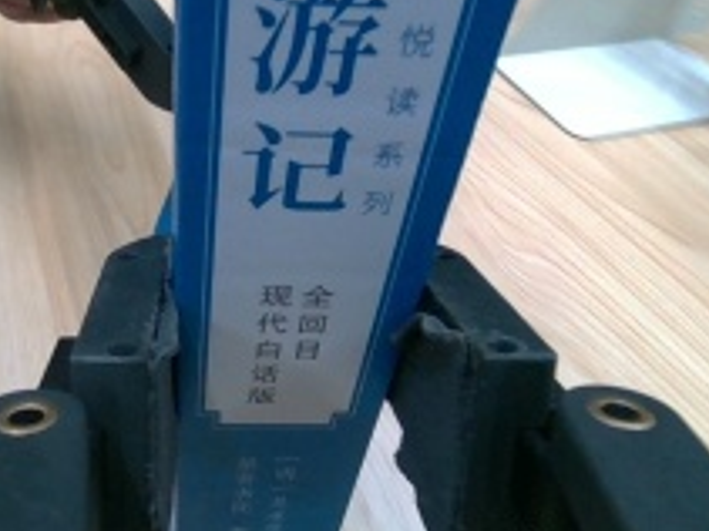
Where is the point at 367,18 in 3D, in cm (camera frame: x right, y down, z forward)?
(0.1, -2.1, 6.4)

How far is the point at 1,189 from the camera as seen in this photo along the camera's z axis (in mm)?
297

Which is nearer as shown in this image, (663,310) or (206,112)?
(206,112)

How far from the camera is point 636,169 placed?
38.9cm

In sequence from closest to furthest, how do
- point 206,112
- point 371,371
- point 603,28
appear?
point 206,112
point 371,371
point 603,28

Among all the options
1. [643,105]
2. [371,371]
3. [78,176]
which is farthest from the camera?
[643,105]

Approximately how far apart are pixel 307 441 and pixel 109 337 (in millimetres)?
35

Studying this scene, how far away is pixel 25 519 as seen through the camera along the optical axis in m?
0.05

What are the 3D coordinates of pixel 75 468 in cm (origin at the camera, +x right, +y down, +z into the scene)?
(-2.3, 1.7, 5.9)

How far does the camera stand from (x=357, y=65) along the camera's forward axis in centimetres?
6.6

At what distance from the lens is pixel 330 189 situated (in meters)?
0.07

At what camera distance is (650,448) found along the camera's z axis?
70 mm

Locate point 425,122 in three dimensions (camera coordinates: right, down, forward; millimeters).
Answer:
(6, -14, 71)

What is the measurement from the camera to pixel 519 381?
77 millimetres

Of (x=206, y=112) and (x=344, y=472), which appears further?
(x=344, y=472)

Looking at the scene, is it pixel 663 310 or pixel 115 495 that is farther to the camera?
pixel 663 310

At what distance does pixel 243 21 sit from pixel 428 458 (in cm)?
5.3

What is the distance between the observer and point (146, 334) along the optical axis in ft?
0.25

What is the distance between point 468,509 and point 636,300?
255 mm

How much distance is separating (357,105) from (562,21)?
424 mm

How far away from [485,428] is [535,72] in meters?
0.40

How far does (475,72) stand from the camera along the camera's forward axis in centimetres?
6.9

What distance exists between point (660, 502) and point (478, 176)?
0.31 metres
